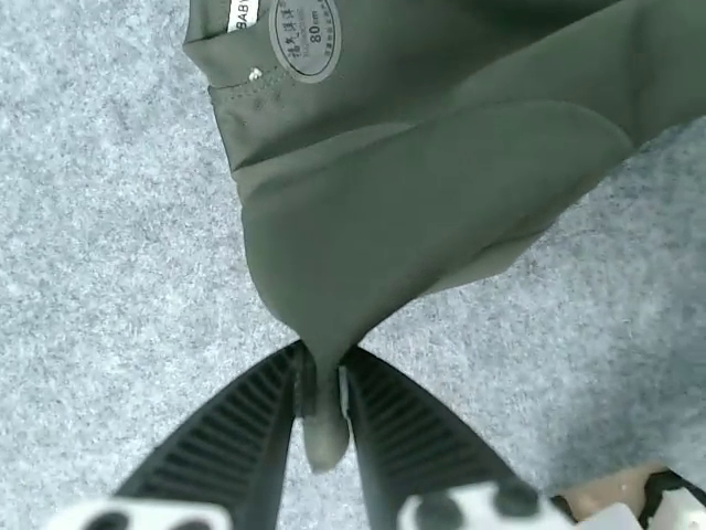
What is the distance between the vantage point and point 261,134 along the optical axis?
0.156 metres

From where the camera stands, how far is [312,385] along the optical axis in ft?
0.400

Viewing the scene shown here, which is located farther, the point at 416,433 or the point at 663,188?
the point at 663,188

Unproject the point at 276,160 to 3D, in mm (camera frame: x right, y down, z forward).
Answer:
(-21, -31, 158)

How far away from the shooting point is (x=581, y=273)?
175 millimetres

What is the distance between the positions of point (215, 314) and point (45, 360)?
0.259 ft

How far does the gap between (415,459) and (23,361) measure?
0.634 ft

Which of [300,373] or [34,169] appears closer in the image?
[300,373]

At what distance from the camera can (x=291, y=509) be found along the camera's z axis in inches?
8.39

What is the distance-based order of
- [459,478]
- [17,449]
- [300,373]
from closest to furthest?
1. [459,478]
2. [300,373]
3. [17,449]

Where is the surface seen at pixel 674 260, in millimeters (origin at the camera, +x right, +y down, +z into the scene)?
(113, 0, 172)

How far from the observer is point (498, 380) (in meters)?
0.189

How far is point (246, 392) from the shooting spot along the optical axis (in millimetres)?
108

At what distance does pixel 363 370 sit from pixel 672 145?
125mm

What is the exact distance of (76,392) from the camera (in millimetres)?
220

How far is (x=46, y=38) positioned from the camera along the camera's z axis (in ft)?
0.536

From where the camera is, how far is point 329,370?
0.407ft

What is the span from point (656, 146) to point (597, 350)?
0.240ft

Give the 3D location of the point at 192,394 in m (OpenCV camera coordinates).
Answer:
(-0.065, 0.058, 0.218)

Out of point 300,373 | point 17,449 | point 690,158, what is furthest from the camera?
point 17,449

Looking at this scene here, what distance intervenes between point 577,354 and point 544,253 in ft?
0.138

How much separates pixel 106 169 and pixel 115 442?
0.126 m

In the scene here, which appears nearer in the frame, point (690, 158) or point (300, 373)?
point (300, 373)
